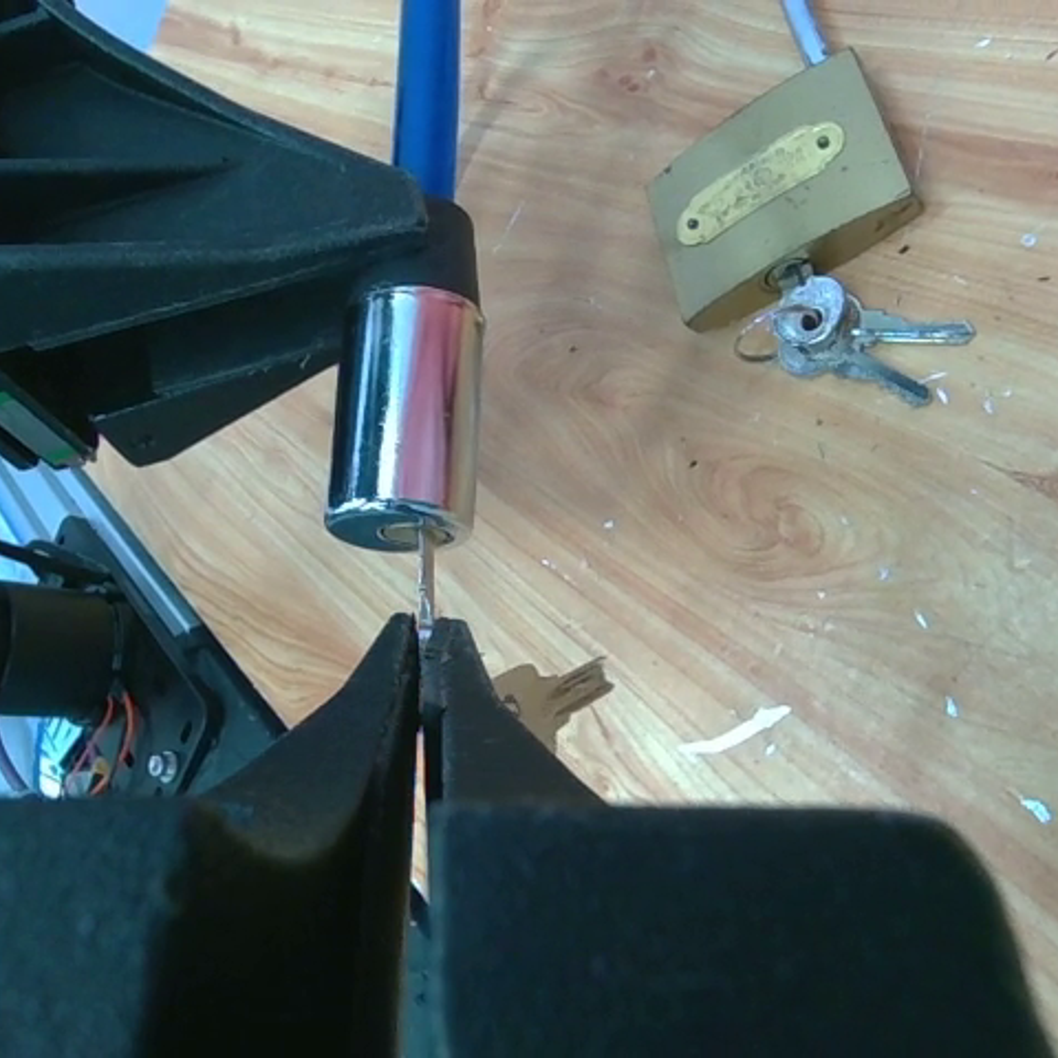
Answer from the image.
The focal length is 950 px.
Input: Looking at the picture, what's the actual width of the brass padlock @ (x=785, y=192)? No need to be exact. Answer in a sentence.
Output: Edge to edge, the brass padlock @ (x=785, y=192) spans 6 centimeters.
